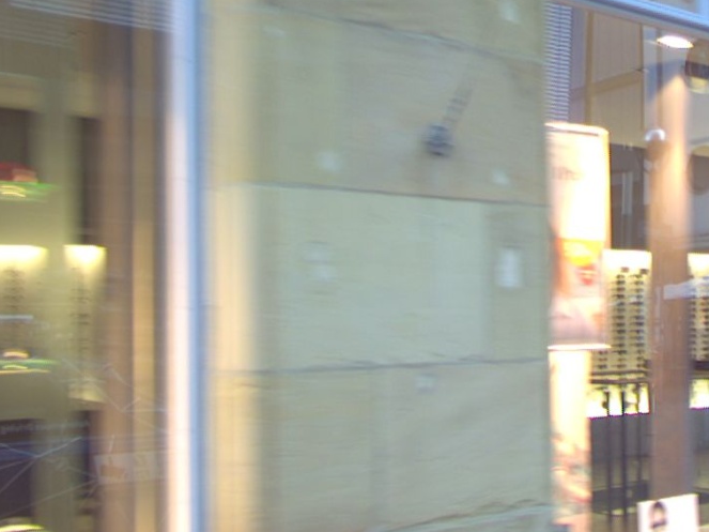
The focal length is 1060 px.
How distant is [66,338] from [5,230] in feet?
1.03

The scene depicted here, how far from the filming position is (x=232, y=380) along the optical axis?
2711mm

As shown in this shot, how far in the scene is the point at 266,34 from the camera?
272 centimetres

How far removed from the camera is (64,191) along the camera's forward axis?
290cm

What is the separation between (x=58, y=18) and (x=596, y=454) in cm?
947

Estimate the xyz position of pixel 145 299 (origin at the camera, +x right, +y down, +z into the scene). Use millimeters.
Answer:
(-569, 90, 3003)

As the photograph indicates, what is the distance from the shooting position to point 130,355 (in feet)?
9.59

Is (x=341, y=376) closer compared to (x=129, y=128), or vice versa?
(x=341, y=376)

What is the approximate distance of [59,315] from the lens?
2.68 m

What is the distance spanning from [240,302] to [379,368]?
1.35 ft

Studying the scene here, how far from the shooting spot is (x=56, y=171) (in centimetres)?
296

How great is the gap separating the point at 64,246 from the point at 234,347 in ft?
1.95

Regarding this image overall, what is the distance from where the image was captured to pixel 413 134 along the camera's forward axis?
9.70 feet

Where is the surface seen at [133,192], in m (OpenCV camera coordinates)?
(-0.60, -0.19, 2.99)

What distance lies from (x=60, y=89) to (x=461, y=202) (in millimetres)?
1112

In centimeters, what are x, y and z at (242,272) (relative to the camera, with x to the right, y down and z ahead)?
(-28, 2, 270)

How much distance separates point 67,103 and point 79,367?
68 centimetres

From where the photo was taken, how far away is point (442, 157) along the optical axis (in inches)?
117

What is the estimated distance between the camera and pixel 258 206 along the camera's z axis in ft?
8.86

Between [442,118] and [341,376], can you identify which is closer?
[341,376]
